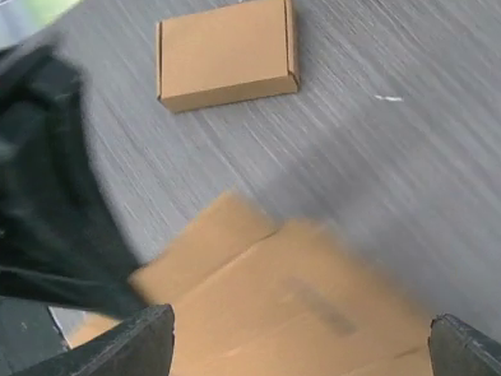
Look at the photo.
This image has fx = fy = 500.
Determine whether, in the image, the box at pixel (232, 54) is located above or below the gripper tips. The box at pixel (232, 54) appears above the gripper tips in the image.
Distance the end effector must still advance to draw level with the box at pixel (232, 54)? Around 34.4 cm forward.
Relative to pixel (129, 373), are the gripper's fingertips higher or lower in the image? The gripper's fingertips are higher in the image.
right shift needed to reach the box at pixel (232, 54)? no
